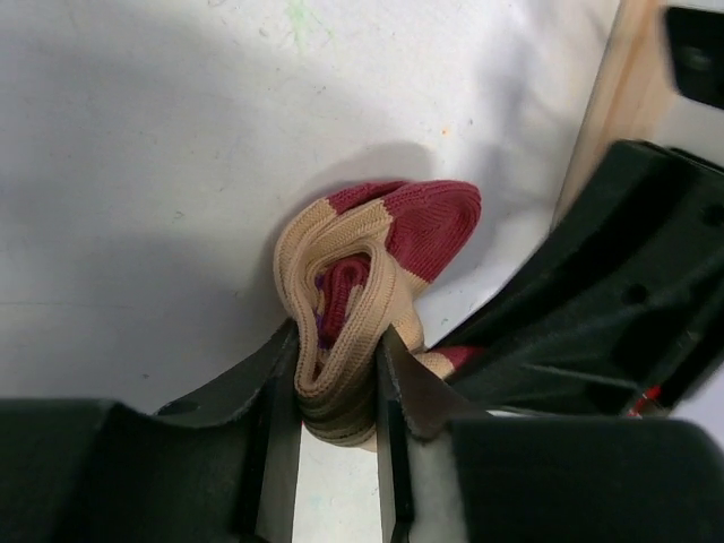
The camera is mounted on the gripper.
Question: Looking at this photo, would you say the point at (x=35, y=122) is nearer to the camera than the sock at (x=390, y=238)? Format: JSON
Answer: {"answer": true}

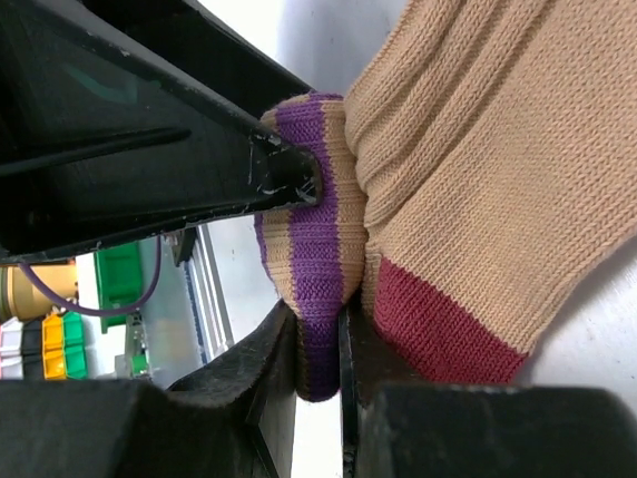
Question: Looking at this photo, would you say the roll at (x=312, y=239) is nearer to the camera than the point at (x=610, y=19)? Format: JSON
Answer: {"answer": false}

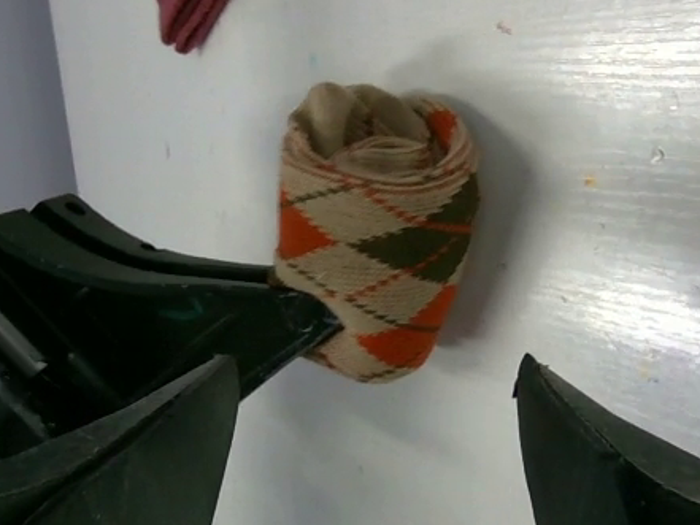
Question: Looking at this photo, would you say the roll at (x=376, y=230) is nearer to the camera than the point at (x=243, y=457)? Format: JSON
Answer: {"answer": true}

